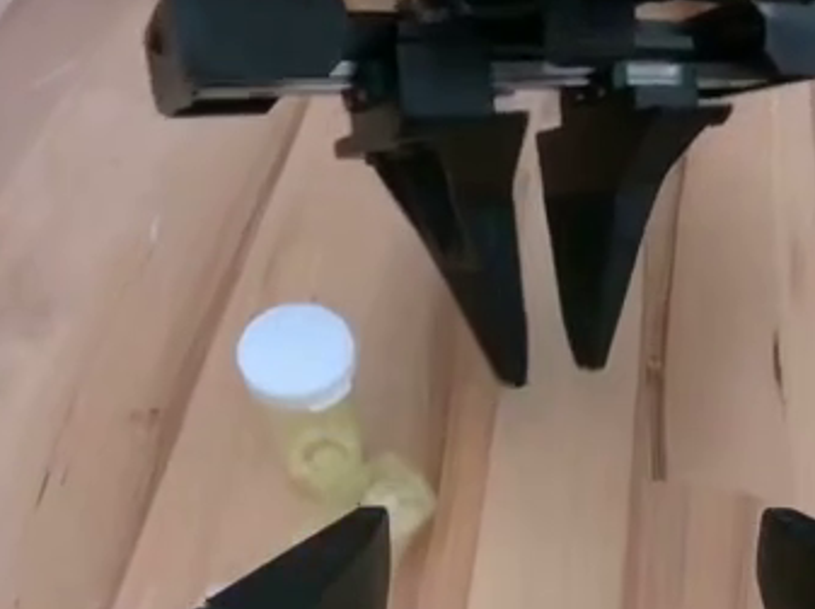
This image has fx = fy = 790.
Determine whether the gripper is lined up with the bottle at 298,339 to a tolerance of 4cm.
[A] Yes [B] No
[B]

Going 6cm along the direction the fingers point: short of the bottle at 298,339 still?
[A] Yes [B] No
[A]

